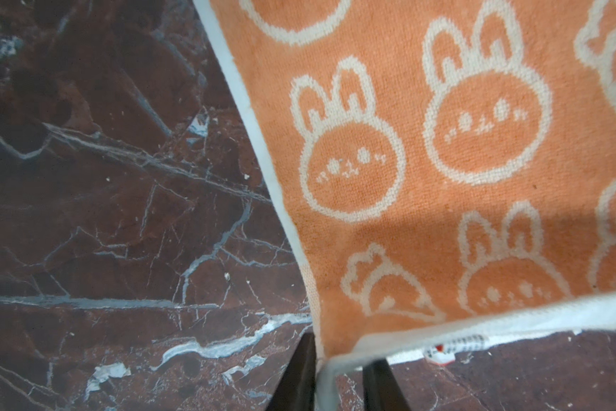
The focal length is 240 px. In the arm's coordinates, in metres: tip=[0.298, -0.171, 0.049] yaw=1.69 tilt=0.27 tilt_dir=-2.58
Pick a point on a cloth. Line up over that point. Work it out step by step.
Cloth: at (464, 135)
Going straight down, the gripper lands at: (344, 297)
Offset right in the image ≈ 0.052 m
Offset up in the image ≈ 0.078 m
Image right, in the arm's axes = (cos(yaw), sin(yaw)) = (cos(1.69), sin(1.69)) = (-0.119, 0.993)
Image up, in the arm's axes = (-sin(yaw), cos(yaw)) = (-0.993, -0.119)
Move = offset right × image right + offset up × image up = 0.052 × (-0.119, 0.993) + 0.078 × (-0.993, -0.119) = (-0.084, 0.042) m
Target = tip + move = (0.298, -0.171) + (-0.084, 0.042) = (0.214, -0.129) m
Distance to move = √((-0.084)² + 0.042²) = 0.094 m
Lined up already (within 0.02 m)? 0.094 ≥ 0.02, so no
